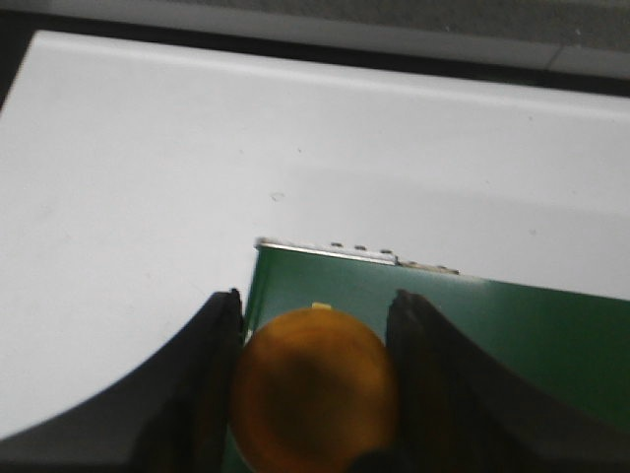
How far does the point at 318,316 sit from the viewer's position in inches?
4.54

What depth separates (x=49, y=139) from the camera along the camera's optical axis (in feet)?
1.217

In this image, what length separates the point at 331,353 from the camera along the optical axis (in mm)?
110

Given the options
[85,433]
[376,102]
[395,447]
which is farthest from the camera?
[376,102]

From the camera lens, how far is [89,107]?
37.8 cm

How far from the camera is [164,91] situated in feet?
1.248

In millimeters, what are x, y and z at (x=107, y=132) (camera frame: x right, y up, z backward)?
(-159, 63, -371)

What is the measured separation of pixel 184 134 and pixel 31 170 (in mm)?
115

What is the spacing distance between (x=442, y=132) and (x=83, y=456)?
0.337 metres

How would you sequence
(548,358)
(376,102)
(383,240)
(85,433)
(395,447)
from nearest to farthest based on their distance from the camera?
(85,433)
(395,447)
(548,358)
(383,240)
(376,102)

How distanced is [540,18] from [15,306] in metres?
0.388

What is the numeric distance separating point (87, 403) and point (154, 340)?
26.5 centimetres

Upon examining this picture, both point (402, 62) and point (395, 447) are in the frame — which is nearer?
point (395, 447)

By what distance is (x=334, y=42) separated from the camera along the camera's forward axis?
37.2cm

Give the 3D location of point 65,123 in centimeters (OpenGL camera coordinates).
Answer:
(-19.3, 7.0, -37.5)

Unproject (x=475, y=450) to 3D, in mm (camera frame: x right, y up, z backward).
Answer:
(25, -36, -75)

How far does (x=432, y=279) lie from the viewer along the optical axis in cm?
25.9

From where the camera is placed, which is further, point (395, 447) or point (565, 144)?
point (565, 144)

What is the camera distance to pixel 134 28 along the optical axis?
1.309 feet

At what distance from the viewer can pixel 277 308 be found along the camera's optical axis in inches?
10.17

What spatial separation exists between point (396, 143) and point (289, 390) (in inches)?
10.79

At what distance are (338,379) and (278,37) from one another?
324mm

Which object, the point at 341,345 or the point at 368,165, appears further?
the point at 368,165
